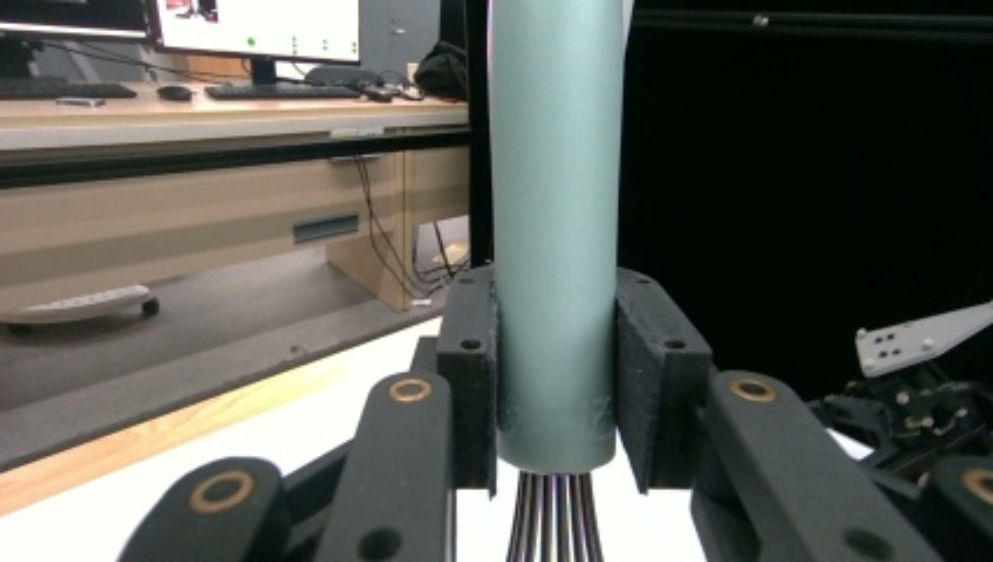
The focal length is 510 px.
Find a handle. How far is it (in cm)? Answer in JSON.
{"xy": [556, 235], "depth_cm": 9.0}
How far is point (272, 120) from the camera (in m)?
1.361
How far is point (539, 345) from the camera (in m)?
0.092
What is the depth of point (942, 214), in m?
0.852
